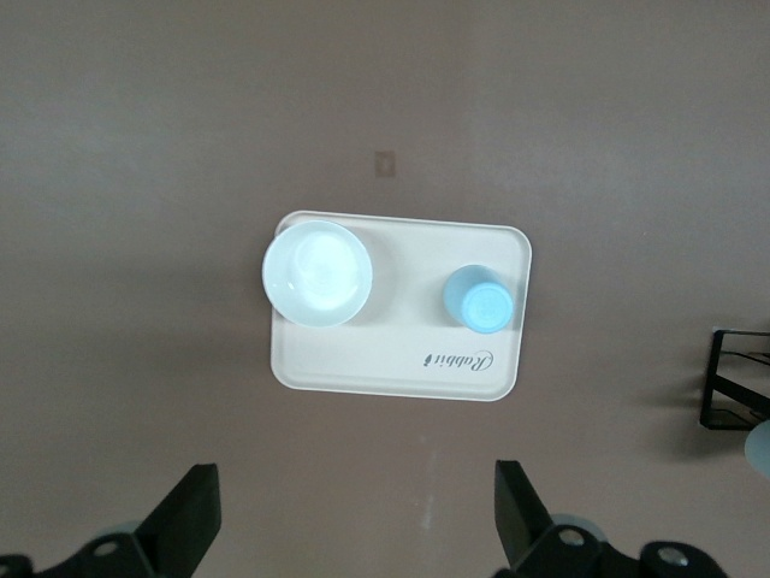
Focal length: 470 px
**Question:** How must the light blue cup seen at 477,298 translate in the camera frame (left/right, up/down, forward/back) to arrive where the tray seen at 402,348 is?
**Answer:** 75 mm to the left, then 64 mm down, then 92 mm forward.

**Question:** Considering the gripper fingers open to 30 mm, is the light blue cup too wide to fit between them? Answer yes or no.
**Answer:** Yes.

